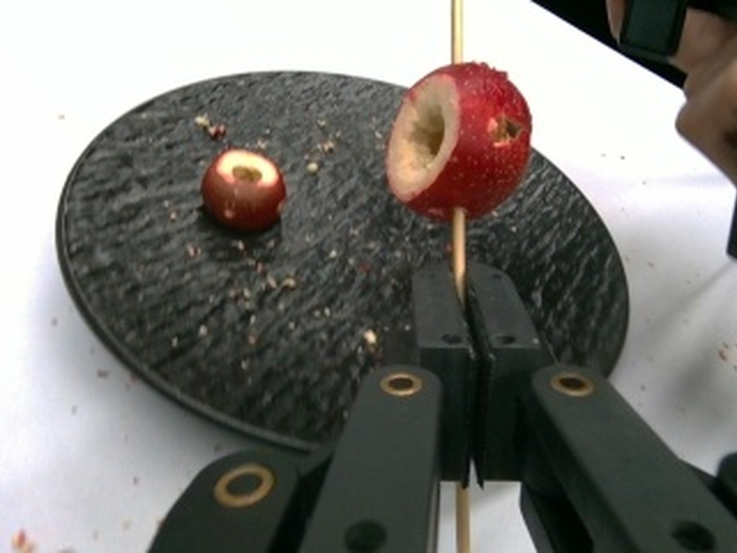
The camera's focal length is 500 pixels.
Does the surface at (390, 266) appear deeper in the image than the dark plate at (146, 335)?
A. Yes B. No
A
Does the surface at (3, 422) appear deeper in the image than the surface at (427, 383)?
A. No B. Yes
B
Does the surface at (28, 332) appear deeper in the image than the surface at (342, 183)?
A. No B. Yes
A
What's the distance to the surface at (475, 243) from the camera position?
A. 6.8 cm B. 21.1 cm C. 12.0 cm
B
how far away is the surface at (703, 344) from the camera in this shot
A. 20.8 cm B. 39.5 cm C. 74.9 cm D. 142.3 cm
A
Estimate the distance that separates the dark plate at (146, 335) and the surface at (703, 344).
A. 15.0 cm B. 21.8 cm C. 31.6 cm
B
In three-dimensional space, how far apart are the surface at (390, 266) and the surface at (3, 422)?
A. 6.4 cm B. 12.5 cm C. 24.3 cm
B
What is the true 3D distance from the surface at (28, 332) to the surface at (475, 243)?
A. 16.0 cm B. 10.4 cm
A
